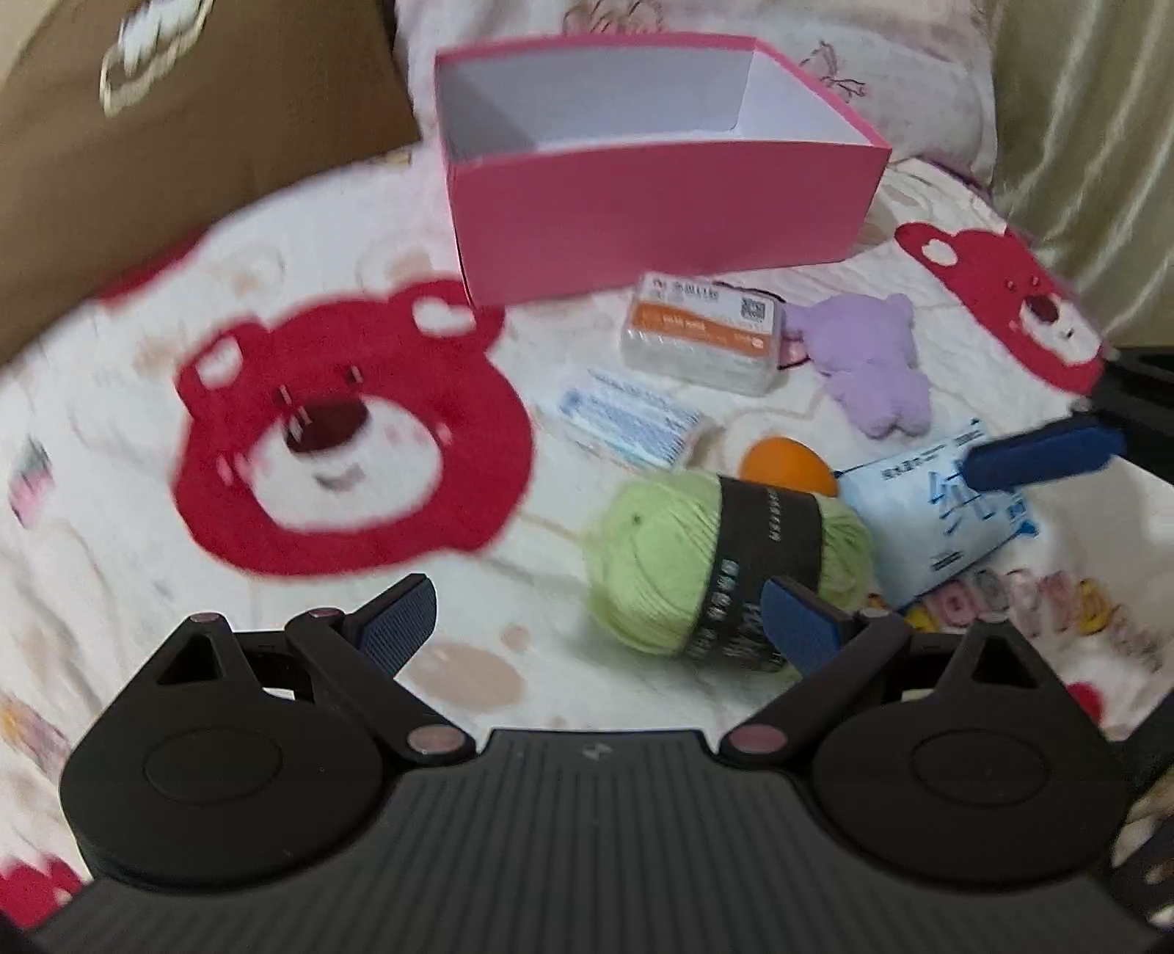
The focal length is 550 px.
green yarn ball (x, y) - [726, 565]
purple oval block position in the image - no purple oval block in this image
the purple plush z distance from camera - 28.7 cm
the small white-blue packet at [630, 422] span - 7.5 cm
camera range to the open pink box at [660, 213] - 29.3 cm
